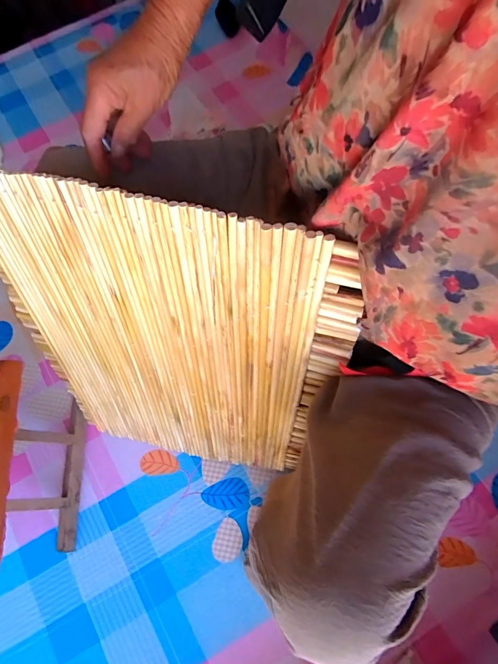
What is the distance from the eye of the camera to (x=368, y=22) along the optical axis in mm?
208

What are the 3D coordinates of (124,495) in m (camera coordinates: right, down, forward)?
(-0.240, 0.315, 0.615)

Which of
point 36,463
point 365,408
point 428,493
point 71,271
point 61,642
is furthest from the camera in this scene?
point 36,463

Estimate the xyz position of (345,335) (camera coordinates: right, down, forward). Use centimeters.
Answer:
(9.0, 0.8, 35.3)

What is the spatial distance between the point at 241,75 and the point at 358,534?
1127 mm

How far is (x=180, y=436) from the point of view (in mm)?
612

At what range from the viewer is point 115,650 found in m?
0.507

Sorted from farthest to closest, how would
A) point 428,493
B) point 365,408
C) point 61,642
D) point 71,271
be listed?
point 61,642 → point 71,271 → point 365,408 → point 428,493

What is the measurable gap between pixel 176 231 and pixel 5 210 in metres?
0.190

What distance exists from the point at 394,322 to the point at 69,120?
109.9cm

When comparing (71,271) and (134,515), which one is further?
(134,515)

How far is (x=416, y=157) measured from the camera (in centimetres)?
21.4

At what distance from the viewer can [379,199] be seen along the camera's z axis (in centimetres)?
24.3

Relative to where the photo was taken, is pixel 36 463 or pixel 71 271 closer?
pixel 71 271

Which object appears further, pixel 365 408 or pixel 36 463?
pixel 36 463

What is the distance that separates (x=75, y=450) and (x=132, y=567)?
0.241 meters

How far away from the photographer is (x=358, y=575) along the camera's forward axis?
9.19 inches

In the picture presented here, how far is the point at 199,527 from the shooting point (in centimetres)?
60.5

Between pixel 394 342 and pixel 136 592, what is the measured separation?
61.3 cm

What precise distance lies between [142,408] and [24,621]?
0.427 m

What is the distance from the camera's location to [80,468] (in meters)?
0.614

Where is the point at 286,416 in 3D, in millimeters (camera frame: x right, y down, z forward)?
(48, 118, 474)

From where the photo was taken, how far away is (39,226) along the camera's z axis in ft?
1.139
